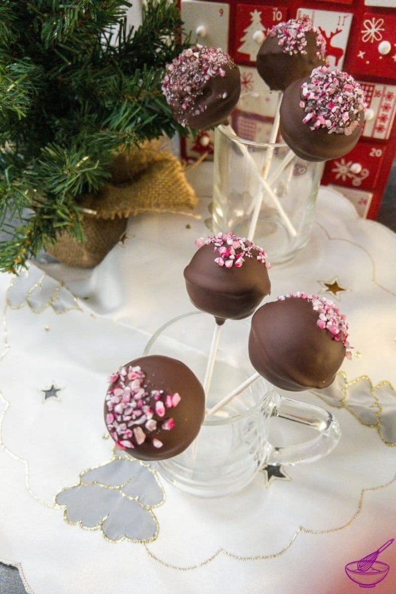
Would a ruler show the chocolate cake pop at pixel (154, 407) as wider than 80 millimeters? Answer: no
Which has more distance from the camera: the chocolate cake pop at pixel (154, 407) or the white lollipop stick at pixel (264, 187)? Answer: the white lollipop stick
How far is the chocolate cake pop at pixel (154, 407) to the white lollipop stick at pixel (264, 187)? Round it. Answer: 20 centimeters
